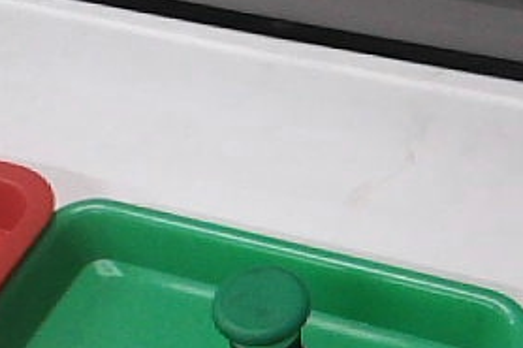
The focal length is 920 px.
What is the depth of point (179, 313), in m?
0.452
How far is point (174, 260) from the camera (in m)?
0.464
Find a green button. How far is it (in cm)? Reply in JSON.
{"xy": [260, 307], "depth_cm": 35.5}
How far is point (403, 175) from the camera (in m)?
0.516
